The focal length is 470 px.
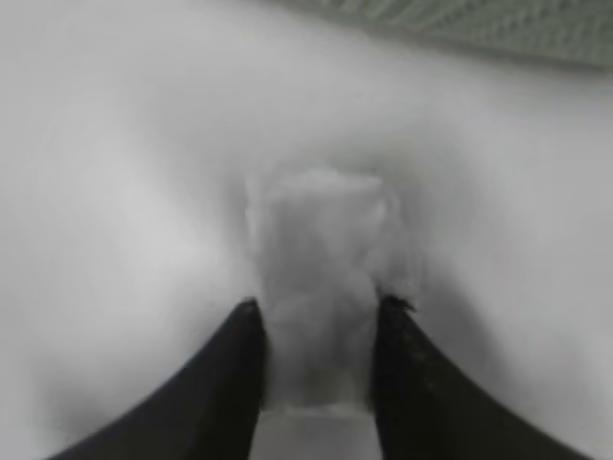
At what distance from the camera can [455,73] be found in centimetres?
12.4

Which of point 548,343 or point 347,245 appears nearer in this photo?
point 347,245

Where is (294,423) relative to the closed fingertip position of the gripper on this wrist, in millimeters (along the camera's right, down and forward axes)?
(-6, 22, 4)

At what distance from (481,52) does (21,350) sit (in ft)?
0.457

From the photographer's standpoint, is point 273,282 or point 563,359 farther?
point 563,359

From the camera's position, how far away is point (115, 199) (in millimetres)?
118

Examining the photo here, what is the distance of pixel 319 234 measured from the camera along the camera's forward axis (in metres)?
0.107

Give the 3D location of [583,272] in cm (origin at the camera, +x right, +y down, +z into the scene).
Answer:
(7.5, 1.6, 13.0)

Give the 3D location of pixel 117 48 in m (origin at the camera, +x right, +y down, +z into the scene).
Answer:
(-0.047, -0.041, 0.117)

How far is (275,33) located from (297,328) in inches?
2.89

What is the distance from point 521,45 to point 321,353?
0.091 m

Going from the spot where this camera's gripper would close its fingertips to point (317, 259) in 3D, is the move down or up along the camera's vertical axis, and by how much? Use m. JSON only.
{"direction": "up", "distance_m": 0.023}

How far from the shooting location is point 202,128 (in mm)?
119

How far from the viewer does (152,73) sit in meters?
0.118

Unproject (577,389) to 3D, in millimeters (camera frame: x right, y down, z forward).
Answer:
(74, 48, 131)

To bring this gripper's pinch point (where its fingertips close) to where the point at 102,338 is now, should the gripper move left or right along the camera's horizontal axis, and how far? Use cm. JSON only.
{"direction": "left", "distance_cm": 5.4}

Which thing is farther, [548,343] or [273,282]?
[548,343]

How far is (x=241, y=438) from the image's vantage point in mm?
96

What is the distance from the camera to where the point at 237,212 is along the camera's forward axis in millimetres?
119

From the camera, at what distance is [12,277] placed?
116mm

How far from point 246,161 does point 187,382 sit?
57 millimetres

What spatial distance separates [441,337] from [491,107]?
63 mm

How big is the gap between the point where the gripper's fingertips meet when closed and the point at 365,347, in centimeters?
1.5

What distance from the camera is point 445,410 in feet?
0.242
